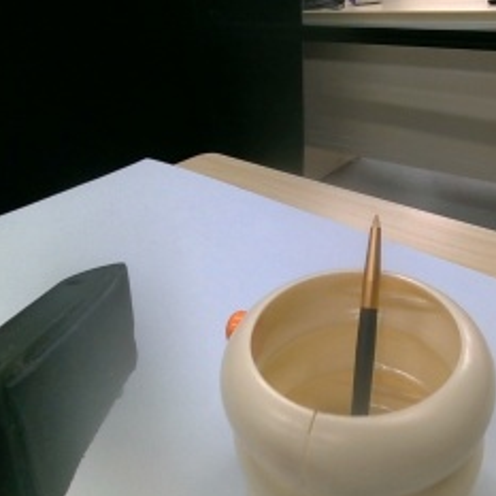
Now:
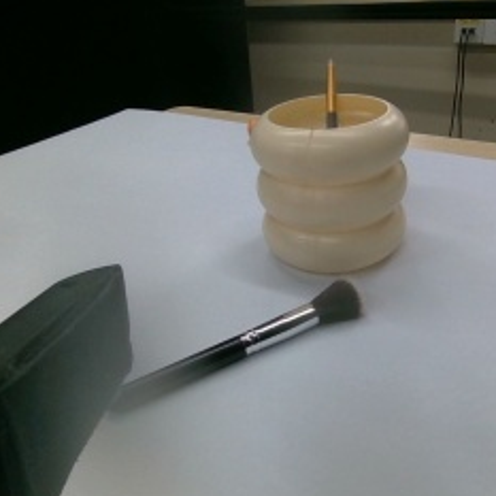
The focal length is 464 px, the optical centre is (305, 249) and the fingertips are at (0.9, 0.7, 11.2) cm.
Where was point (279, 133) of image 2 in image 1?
[263, 394]
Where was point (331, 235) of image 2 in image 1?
out of view
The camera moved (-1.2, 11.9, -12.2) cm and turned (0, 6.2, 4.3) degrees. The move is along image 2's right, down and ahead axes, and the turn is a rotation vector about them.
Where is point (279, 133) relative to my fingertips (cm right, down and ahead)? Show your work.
Same point in image 1: (263, 394)
Lens distortion: small
With the camera's turn undone = (263, 394) rotated by (0, -6.2, -4.3) degrees = (223, 401)
Parallax in y = 401 - 133 = 268 px
Pixels from centre = 401 - 249 = 152 px
Depth = (focal length * move down - pixels from centre * move ahead) / parallax = (464 * 11.9 - 152 * (-12.2)) / 268 = (5521.6 - (-1854.4)) / 268 = 7376 / 268 = 27.5 cm
Right of the camera = (x - centre x) * depth / focal length = (279 - 305) * 27.5 / 464 = -1.5 cm
Down from the camera = (y - centre y) * depth / focal length = (133 - 249) * 27.5 / 464 = -6.9 cm
From the fingertips = (right, down, depth) - fingertips = (-1.5, -6.9, 27.5) - (0.9, 0.7, 11.2) = (-2.4, -7.6, 16.3) cm
Between the fingers? no
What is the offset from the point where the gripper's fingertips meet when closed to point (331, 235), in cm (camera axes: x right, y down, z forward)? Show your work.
Same point in image 1: out of view, so can't triangulate
Estimated depth ~ 29.5 cm
Right of the camera = (x - centre x) * depth / focal length = (331 - 305) * 29.5 / 464 = 1.7 cm
Down from the camera = (y - centre y) * depth / focal length = (235 - 249) * 29.5 / 464 = -0.9 cm
From the fingertips = (right, down, depth) - fingertips = (1.7, -0.9, 29.5) - (0.9, 0.7, 11.2) = (0.8, -1.6, 18.3) cm
Between the fingers? no
